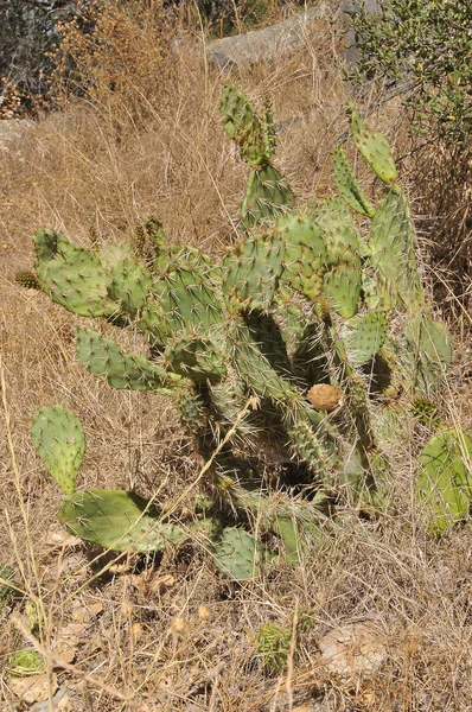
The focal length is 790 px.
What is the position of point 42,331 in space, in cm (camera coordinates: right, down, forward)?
(-86, -11, 352)

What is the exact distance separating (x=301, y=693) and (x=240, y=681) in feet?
0.55

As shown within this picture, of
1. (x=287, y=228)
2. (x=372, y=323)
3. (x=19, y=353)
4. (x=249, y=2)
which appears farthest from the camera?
(x=249, y=2)

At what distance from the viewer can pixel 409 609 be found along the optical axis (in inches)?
77.9

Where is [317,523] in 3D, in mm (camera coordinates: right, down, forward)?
(238, 492, 2314)

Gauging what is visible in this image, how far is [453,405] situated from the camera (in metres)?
2.51

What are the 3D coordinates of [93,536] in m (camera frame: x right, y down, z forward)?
(-0.42, 0.53, 2.30)

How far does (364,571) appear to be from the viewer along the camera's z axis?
7.09 feet

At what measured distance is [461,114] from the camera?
280 cm

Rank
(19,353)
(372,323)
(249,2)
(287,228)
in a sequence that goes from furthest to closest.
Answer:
(249,2), (19,353), (372,323), (287,228)

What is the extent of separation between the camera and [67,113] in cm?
554

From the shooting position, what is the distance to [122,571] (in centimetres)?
244

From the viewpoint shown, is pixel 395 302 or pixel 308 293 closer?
pixel 308 293

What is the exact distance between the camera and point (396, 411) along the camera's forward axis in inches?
101

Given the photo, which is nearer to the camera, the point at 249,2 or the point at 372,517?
the point at 372,517

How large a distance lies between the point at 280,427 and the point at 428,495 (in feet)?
1.53

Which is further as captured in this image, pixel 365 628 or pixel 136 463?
pixel 136 463

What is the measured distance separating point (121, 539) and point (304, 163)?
2369 millimetres

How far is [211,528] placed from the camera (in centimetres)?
233

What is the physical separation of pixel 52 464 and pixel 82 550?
0.44m

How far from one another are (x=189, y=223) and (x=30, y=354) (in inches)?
41.0

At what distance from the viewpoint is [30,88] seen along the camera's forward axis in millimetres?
8086

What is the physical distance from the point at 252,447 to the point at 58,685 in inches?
33.8
